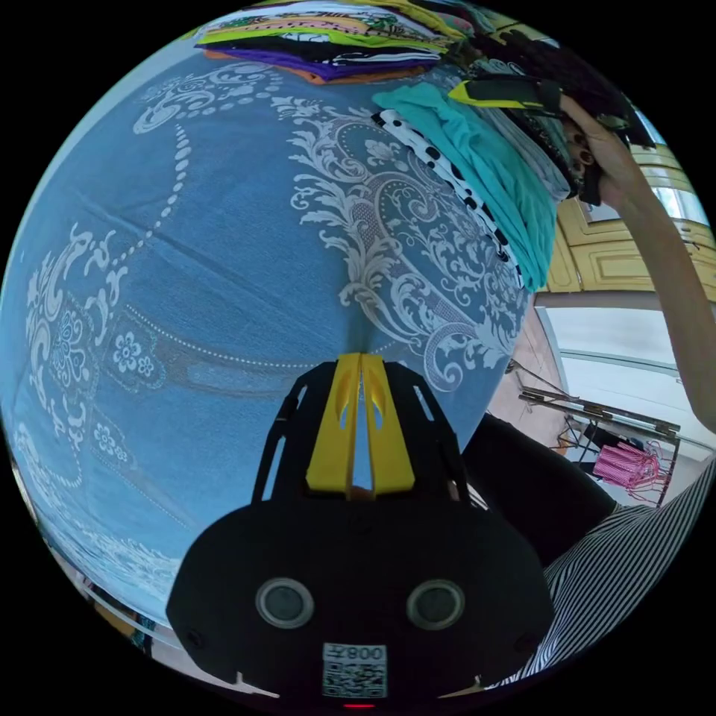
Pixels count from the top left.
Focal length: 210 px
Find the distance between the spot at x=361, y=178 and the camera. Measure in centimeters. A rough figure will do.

29 centimeters

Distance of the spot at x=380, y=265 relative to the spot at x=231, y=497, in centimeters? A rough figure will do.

44 centimeters

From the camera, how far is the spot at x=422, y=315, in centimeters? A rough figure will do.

36 centimeters

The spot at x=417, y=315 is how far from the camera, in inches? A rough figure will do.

14 inches

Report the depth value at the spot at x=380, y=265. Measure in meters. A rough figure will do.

0.32 meters

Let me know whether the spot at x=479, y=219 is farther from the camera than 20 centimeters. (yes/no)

yes

